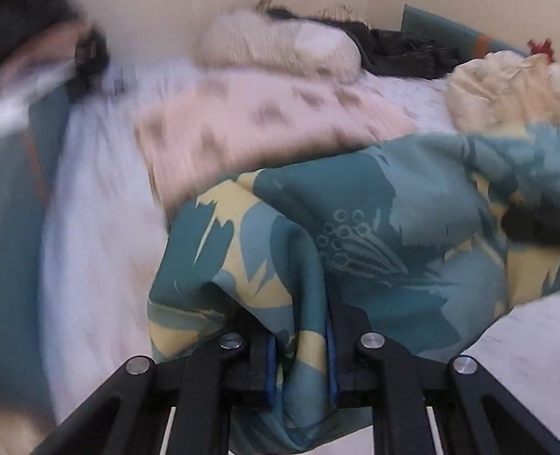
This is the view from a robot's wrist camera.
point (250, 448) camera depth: 93 millimeters
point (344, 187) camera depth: 135 millimeters
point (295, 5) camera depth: 1132 millimeters
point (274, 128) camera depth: 289 millimeters
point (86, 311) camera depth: 339 millimeters
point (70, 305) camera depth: 338 millimeters
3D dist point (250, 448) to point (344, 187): 118 millimeters
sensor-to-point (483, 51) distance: 791 millimeters
